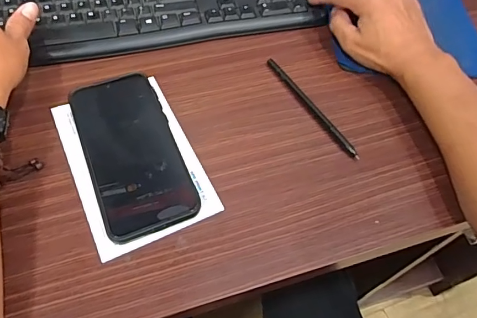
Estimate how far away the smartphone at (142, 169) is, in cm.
37.6
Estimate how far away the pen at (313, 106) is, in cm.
41.7
